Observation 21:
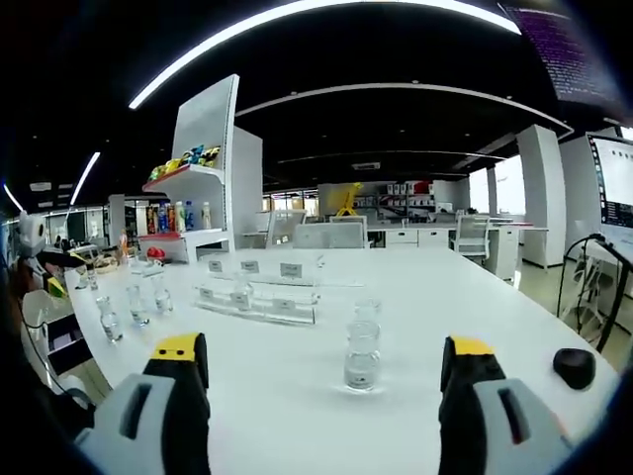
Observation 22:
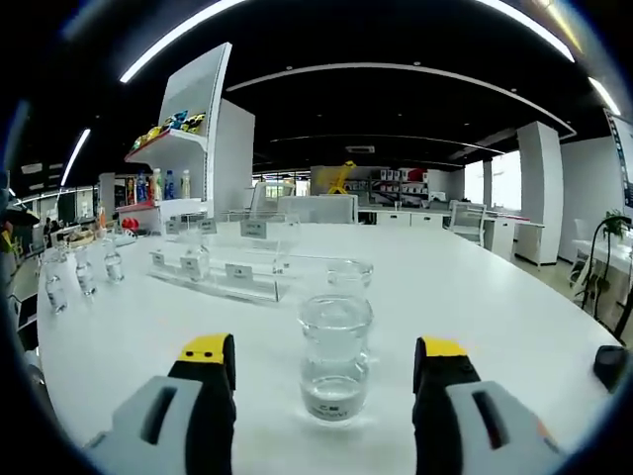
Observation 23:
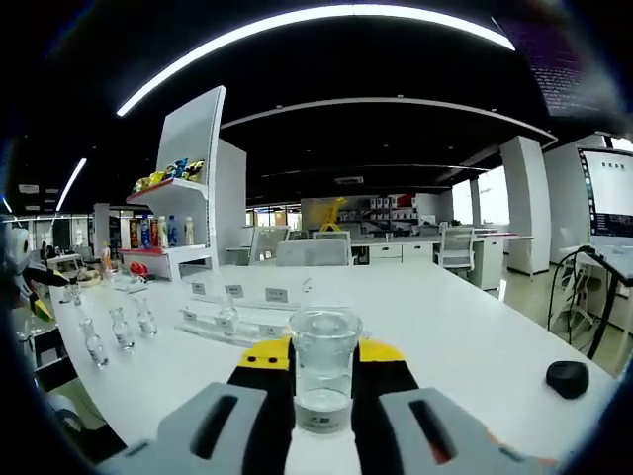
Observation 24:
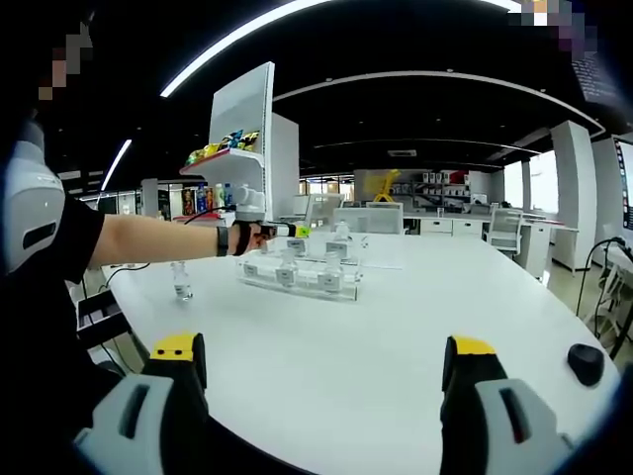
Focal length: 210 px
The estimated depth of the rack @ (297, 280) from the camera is 0.481 m.
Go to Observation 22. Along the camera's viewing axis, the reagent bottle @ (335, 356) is 0.096 m out.
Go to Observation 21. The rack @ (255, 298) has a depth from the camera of 0.423 m.
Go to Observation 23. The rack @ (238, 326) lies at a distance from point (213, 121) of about 1.364 m.
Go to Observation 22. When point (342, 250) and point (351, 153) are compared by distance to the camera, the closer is point (342, 250).
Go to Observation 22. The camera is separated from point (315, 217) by 1.207 m.
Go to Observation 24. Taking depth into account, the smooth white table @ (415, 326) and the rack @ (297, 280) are 0.283 m apart.
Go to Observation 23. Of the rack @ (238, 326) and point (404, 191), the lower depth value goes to the rack @ (238, 326).
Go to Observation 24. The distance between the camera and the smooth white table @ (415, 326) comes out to 0.313 m.
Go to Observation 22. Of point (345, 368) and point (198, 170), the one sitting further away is point (198, 170).
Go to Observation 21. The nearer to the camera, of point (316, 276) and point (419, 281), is point (316, 276).
